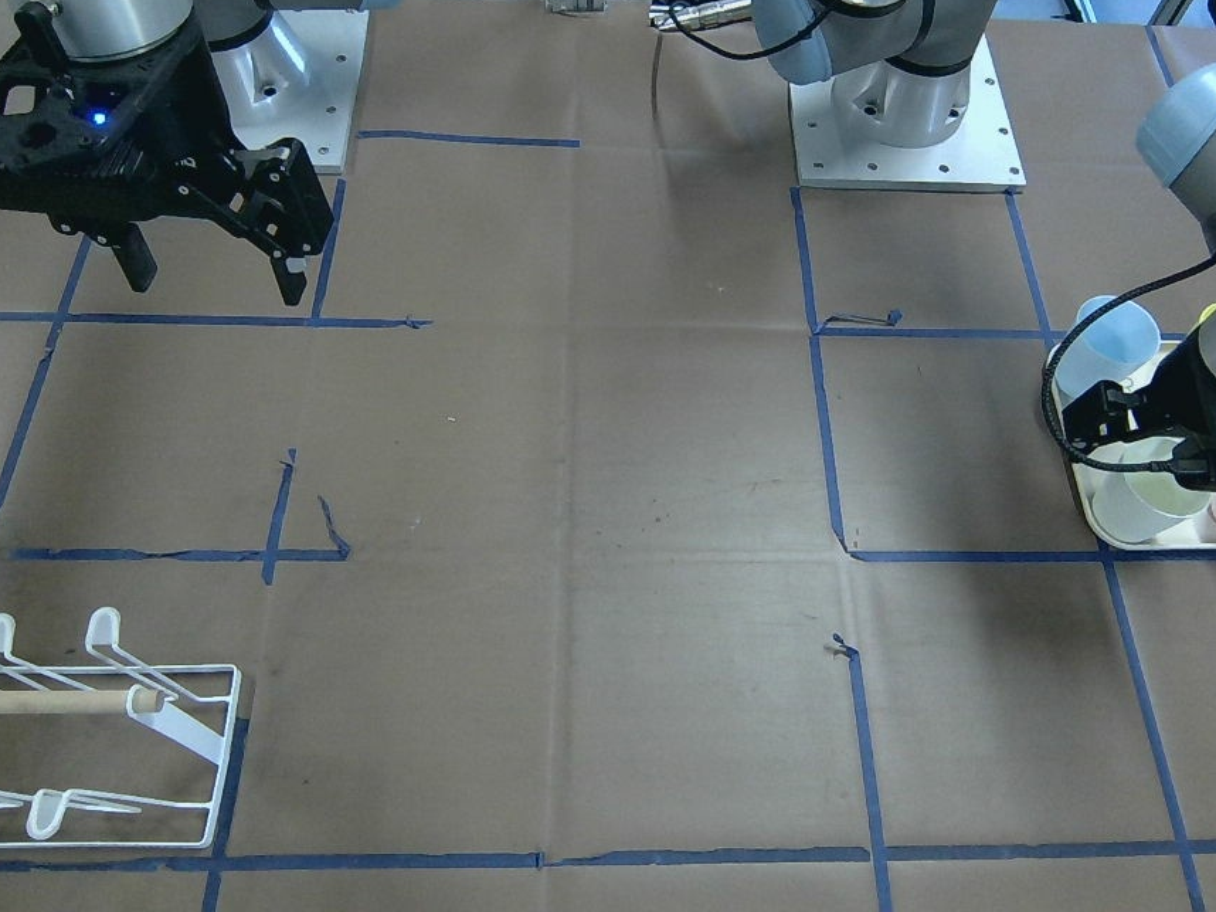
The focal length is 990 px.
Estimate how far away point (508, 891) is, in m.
0.72
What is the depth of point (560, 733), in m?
0.78
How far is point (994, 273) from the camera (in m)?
1.03
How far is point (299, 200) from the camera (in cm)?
54.2
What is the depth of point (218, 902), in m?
0.71
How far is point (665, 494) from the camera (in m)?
0.89
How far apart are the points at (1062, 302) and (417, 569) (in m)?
0.69
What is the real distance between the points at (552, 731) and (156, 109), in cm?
52.7
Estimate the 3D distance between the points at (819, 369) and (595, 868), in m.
0.49
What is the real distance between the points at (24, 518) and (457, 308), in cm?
41.7
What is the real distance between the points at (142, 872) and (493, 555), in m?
0.34
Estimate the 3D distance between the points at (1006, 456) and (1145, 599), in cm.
16.9
